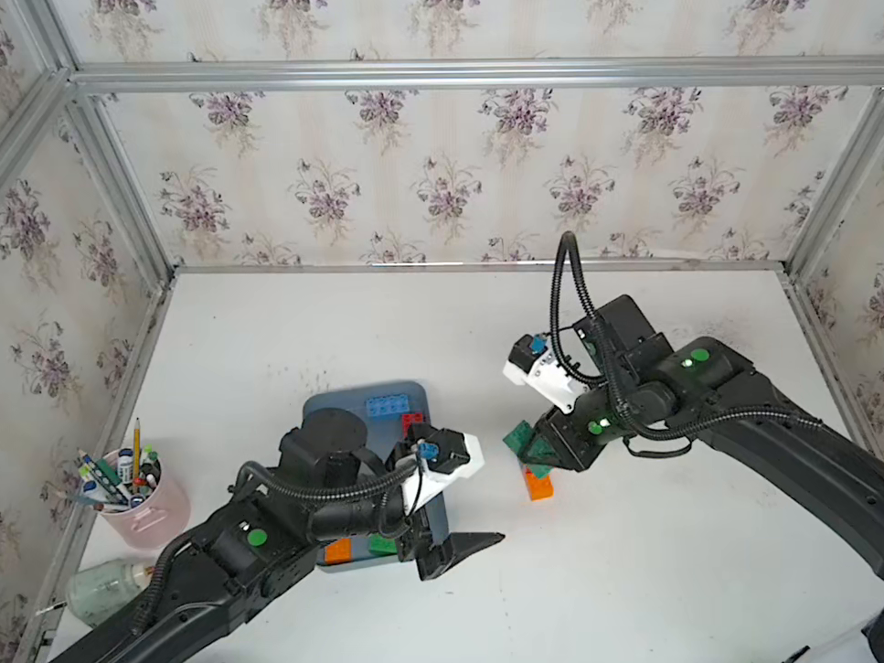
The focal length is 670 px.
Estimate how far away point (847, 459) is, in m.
0.491
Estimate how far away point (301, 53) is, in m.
0.981
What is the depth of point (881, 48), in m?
0.969
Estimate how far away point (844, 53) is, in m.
0.974
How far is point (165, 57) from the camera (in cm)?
96.8
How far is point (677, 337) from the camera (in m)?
1.139
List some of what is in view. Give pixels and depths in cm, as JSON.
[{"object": "pen cup with pens", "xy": [138, 498], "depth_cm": 82.1}]
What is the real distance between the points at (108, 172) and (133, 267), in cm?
19.3
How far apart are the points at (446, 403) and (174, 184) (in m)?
0.597
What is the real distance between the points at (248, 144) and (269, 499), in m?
0.707
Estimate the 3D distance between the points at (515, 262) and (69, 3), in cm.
80.0
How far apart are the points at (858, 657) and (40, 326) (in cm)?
102.5
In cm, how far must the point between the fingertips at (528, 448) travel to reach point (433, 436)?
16.4
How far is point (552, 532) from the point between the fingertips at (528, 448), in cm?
19.8
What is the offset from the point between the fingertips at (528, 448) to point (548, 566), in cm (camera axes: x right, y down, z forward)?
3.6, 17.4, 9.5
